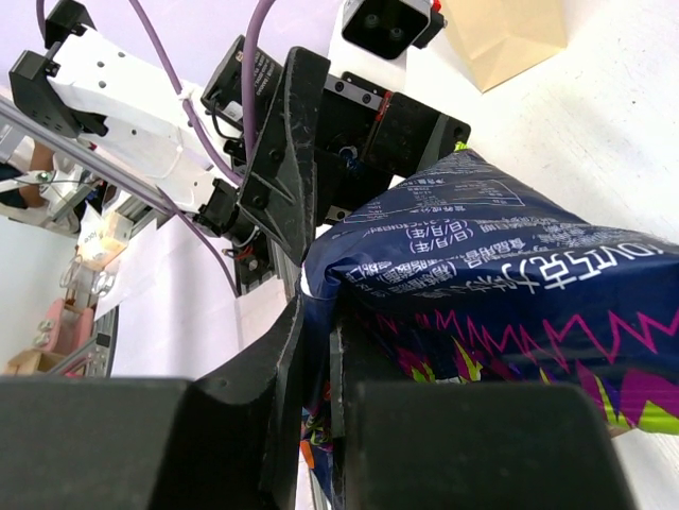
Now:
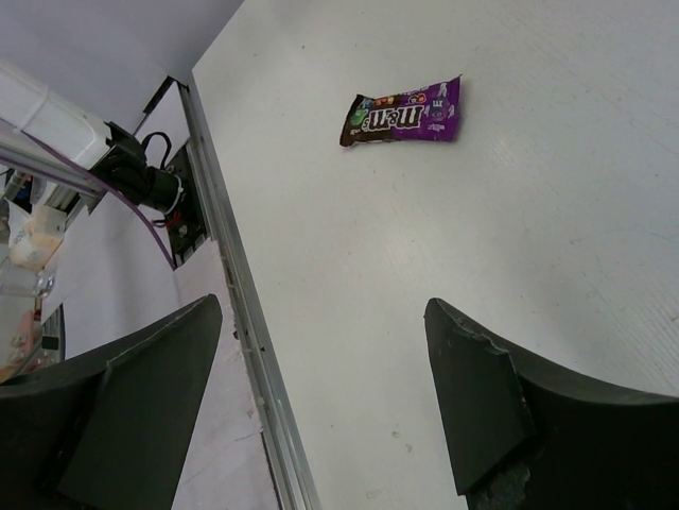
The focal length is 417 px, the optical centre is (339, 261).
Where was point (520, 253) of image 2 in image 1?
hidden
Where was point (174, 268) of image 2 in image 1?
[237, 295]
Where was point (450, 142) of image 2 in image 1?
hidden
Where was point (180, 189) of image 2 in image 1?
[256, 228]
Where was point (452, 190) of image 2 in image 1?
hidden
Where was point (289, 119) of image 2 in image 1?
hidden
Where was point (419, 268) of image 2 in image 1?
hidden
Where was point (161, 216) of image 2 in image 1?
[230, 246]
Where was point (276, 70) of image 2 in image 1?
hidden
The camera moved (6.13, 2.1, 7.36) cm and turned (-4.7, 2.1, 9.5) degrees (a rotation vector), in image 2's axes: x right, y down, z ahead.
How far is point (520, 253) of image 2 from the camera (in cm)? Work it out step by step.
Same point in image 1: hidden, so can't triangulate
Depth ≈ 32.1 cm
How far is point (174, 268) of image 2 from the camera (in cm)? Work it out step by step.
Same point in image 1: (237, 295)
Lens distortion: small
With the camera's turn undone = (237, 295) rotated by (4.7, -2.1, -9.5) degrees = (226, 279)
Disparity in x = 226 − 174 = 52 px
Pixels from centre = 226 − 339 = -113 px
Depth = (focal length × move right − pixels from centre × move ahead) ÷ disparity = (417 × 6.13 − (-113) × 7.36) ÷ 52 = (2556.21 − (-831.68)) ÷ 52 = 3387.89 ÷ 52 = 65.2 cm
